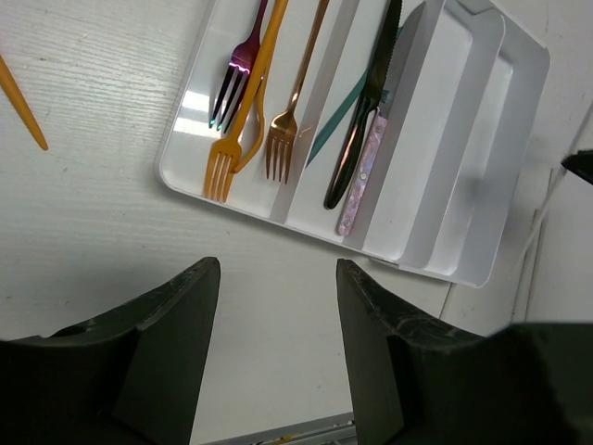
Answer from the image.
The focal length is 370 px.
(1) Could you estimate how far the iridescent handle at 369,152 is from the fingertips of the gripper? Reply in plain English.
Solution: The Euclidean distance from the gripper fingertips to the iridescent handle at 369,152 is 22.2 centimeters.
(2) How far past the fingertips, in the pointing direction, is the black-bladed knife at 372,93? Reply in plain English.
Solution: The axial distance from the jaws to the black-bladed knife at 372,93 is 22.1 centimeters.
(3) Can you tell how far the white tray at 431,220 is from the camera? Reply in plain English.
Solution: Along the camera's viewing axis, the white tray at 431,220 is 36.9 centimeters out.
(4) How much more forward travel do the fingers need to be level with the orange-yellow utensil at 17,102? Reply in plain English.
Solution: Measured along the approach axis, the fingertips are short of the orange-yellow utensil at 17,102 by 11.8 centimeters.
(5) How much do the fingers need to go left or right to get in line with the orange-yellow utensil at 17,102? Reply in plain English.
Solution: The TCP must translate sideways to align with the orange-yellow utensil at 17,102, by 16.5 centimeters to the left.
